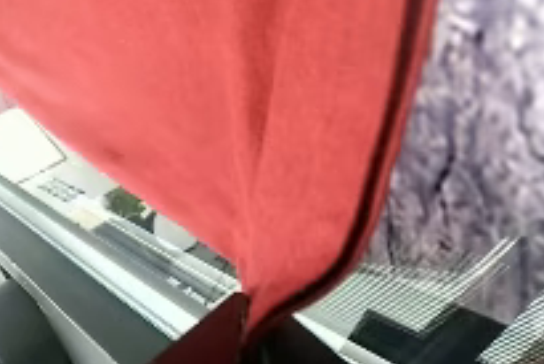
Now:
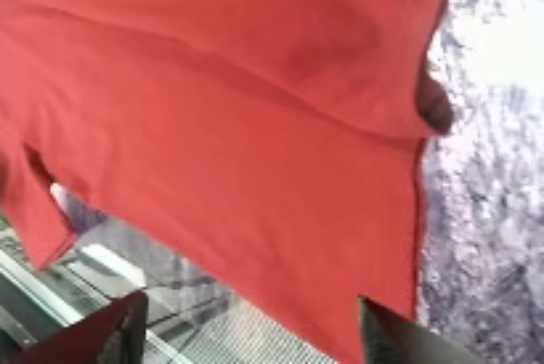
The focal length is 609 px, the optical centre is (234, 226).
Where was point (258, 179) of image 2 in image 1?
out of view
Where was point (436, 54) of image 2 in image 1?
out of view
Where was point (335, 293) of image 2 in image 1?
out of view
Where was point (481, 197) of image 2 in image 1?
out of view
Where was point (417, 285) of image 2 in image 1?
out of view
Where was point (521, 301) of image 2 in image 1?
out of view
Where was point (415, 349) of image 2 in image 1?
on the gripper
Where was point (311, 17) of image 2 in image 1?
out of view
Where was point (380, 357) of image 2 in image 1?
on the gripper
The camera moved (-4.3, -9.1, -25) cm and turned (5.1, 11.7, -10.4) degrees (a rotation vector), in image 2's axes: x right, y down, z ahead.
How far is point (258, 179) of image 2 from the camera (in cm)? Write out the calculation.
In image 1: out of view, so can't triangulate
Depth by eye ~ 37.4 cm
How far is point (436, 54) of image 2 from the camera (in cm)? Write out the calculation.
In image 1: out of view, so can't triangulate
Depth by eye ~ 27.3 cm
